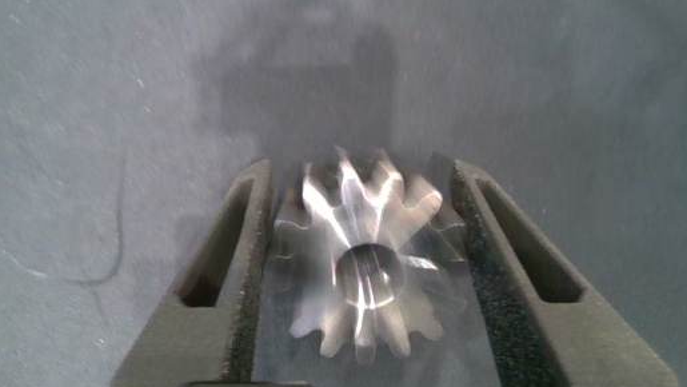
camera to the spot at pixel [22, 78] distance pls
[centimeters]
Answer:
Roughly 12.3 cm.
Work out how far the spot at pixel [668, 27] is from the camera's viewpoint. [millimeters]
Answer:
Looks like 136 mm.
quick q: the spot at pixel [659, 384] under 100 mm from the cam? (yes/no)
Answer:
yes
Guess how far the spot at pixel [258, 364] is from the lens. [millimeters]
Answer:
Looks like 156 mm.
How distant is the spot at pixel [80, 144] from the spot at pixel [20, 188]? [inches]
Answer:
About 1.0 in, straight-line.
